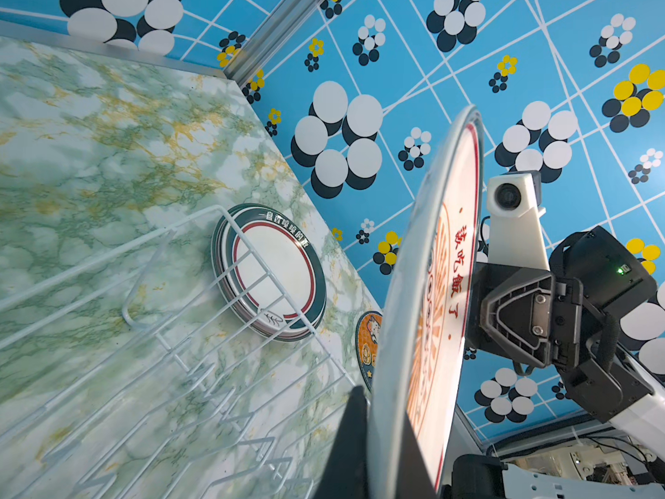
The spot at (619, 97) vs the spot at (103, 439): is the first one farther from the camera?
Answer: Yep.
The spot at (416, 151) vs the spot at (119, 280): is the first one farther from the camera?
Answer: Yep.
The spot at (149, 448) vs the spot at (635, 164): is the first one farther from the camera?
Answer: Nope.
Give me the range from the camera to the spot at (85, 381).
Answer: 27.8cm.
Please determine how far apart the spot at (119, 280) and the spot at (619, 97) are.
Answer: 73.9cm.
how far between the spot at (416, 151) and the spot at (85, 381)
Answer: 56.1cm.
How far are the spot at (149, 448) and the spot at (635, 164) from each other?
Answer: 75.4cm.
